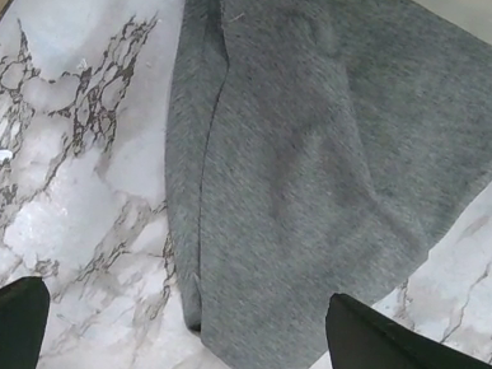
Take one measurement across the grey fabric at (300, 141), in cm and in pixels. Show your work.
Physical size ≈ 15.5 cm
Edges: (182, 35), (426, 254)
Size in the image = √((426 - 182)² + (254 - 35)²) = 328 px
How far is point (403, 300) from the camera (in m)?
0.274
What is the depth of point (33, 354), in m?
0.137
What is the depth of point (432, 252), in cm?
26.7
